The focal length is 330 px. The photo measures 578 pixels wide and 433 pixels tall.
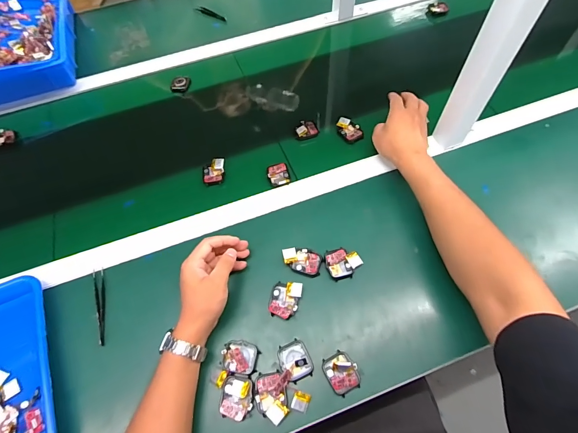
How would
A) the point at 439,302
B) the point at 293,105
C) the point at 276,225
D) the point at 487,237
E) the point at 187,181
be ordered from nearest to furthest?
1. the point at 487,237
2. the point at 439,302
3. the point at 276,225
4. the point at 187,181
5. the point at 293,105

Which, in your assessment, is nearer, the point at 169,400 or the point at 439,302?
the point at 169,400

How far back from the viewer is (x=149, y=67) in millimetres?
766

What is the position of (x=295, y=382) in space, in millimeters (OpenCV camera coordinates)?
(8, 210, 419)

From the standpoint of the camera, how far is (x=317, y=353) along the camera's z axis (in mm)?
435

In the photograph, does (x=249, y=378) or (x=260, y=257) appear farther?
(x=260, y=257)

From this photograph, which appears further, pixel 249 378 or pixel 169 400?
pixel 249 378

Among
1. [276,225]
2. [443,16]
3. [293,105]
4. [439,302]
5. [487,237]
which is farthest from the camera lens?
[293,105]

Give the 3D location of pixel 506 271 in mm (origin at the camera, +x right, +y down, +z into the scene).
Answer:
(249, 63, 380)

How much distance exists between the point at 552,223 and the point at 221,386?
0.54 meters

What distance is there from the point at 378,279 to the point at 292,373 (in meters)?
0.17

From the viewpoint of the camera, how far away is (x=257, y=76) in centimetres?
125.4

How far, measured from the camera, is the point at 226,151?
4.674 ft

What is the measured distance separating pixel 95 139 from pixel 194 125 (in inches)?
13.82

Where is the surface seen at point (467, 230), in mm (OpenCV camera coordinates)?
(226, 18, 421)

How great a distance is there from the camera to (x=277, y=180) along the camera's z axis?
0.56m

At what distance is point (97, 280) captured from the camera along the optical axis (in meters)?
0.49

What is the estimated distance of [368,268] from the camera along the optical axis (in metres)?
0.48

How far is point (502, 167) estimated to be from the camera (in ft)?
1.89

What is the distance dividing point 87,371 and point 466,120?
0.66 metres

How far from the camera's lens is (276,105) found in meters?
1.19

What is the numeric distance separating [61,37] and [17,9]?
0.672 ft

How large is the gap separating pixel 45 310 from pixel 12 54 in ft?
1.77
